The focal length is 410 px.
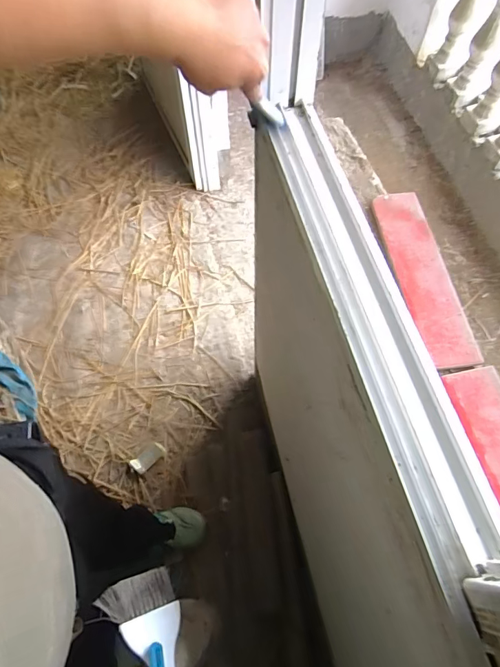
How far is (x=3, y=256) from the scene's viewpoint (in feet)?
5.45

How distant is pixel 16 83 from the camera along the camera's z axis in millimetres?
2094

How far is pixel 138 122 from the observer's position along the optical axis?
1.95 metres

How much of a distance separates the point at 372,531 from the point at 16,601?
372mm

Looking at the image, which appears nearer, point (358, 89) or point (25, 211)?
point (25, 211)

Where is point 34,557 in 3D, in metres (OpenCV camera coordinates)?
(-0.188, 0.195, 0.357)

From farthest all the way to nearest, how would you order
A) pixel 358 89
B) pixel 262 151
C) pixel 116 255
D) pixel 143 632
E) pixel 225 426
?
1. pixel 358 89
2. pixel 116 255
3. pixel 225 426
4. pixel 262 151
5. pixel 143 632

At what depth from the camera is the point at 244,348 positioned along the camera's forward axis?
1.51 m

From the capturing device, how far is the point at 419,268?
471mm

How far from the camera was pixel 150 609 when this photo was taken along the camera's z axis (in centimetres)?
47.4

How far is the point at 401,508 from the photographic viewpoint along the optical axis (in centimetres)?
36.4

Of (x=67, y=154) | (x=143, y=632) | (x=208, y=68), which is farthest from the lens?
(x=67, y=154)

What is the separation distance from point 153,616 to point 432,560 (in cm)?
32.6

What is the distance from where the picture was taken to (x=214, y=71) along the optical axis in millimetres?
405

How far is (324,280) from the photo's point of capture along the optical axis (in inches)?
17.48

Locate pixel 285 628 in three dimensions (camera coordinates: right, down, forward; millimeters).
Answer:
(92, 762, 1061)

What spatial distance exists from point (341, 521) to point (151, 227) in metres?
1.46

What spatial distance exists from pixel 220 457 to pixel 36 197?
135.0 cm

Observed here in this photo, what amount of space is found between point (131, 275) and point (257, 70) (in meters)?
1.30

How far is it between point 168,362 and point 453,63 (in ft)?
6.00

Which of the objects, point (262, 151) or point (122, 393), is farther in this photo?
point (122, 393)

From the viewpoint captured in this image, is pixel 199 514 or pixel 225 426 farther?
pixel 225 426

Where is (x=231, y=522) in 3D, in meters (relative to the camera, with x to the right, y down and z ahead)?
(-0.053, 0.546, 1.185)
